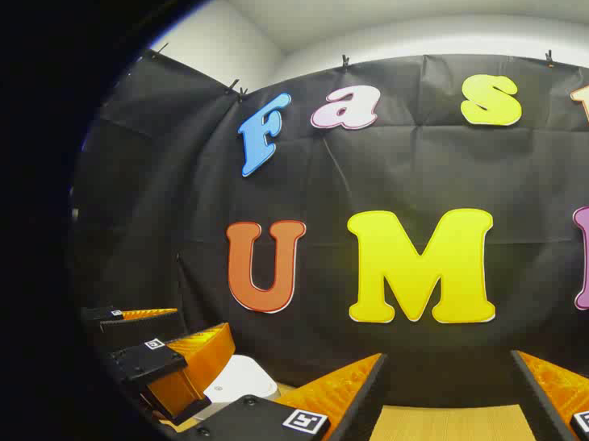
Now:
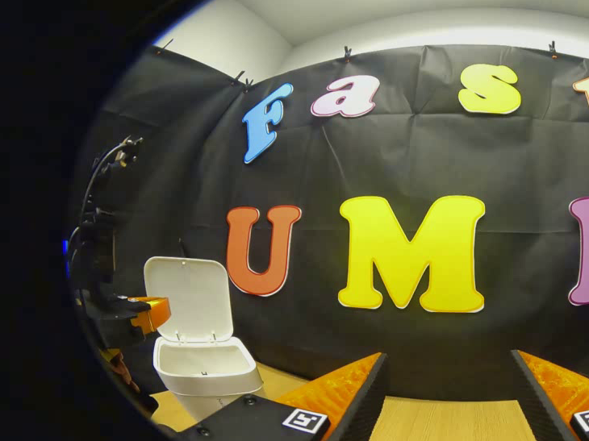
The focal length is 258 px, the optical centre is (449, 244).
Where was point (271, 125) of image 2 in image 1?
[269, 137]
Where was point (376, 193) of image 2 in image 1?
[383, 207]
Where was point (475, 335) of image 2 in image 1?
[486, 344]
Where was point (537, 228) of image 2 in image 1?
[543, 238]
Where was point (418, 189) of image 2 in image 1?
[425, 202]
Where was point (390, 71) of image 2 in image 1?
[390, 81]
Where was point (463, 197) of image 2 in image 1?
[471, 210]
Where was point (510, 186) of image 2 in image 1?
[515, 197]
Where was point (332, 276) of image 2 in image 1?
[340, 292]
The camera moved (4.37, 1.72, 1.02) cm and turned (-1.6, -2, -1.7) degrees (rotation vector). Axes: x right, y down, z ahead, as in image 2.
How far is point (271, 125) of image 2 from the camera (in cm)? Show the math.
Match in image 1: (269, 137)
Lens distortion: too large to triangulate
Depth ≈ 65.3 cm
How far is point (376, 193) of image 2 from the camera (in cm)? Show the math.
Match in image 1: (383, 207)
Lens distortion: too large to triangulate
Depth ≈ 62.1 cm
